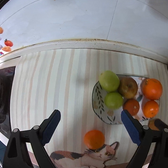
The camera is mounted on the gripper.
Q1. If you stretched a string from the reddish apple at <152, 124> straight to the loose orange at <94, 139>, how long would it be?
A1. 0.221 meters

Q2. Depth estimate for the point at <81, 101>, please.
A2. 0.258 meters

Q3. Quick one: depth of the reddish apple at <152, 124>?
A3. 0.194 meters

